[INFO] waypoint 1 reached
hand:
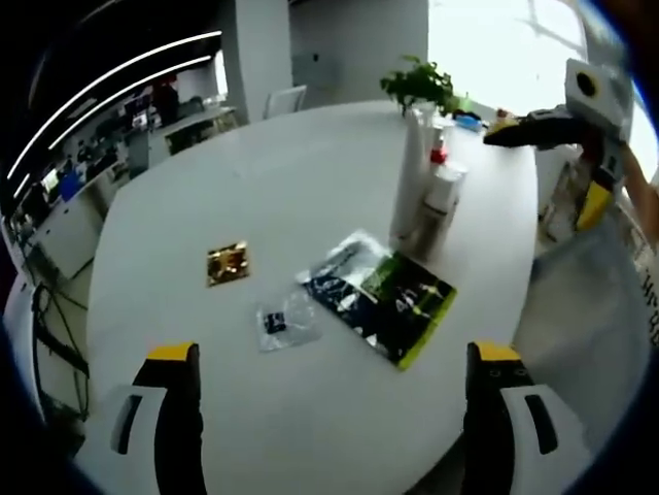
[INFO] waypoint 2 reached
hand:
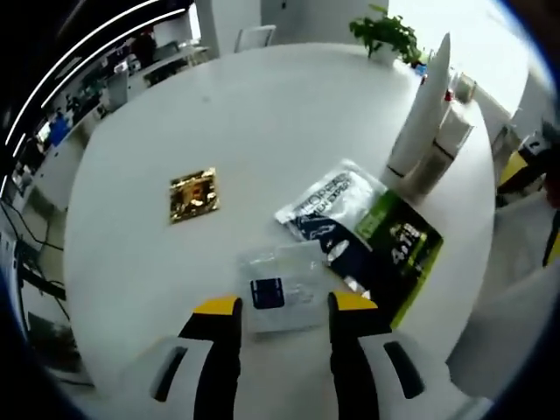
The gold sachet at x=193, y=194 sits 7.9in from the camera.
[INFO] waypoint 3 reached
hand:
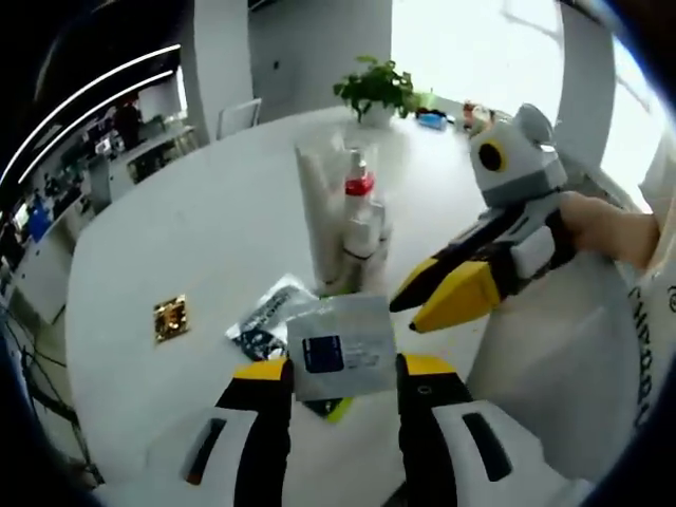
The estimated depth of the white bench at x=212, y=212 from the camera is 16.4in.
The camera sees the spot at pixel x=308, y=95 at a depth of 93.3in.
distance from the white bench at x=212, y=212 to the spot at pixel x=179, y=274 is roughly 6.8in
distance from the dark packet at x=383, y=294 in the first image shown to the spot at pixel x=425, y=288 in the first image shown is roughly 2.1in
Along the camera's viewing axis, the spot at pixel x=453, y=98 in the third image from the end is 28.5in out.
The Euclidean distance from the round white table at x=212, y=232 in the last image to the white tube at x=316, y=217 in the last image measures 11.3in.
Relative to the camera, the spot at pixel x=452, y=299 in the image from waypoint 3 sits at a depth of 3.8in.
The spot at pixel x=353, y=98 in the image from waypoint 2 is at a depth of 12.7in.
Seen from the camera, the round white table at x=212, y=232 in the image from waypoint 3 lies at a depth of 14.4in.
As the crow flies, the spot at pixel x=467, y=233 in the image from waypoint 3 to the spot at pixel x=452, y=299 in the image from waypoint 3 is 3.6in.
